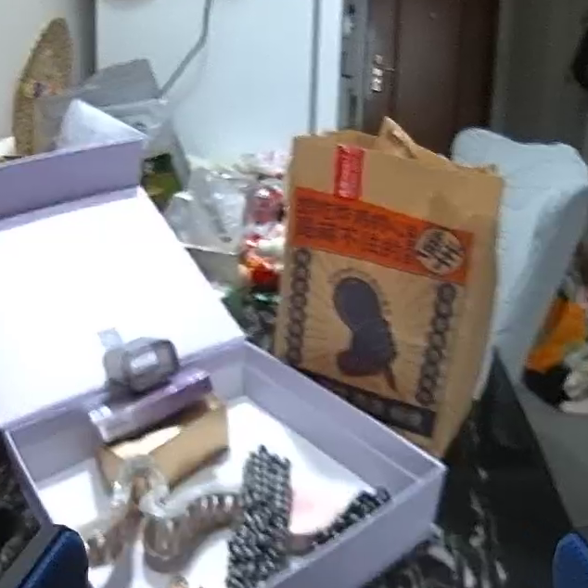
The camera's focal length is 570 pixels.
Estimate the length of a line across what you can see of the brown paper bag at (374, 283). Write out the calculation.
Physical span ≈ 16.0 cm
Edge pixels: (283, 277), (494, 293)
Span in the image = √((494 − 283)² + (293 − 277)²) = 212 px
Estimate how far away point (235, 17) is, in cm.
96.7
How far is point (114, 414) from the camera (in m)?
0.375
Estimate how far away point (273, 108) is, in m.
1.063
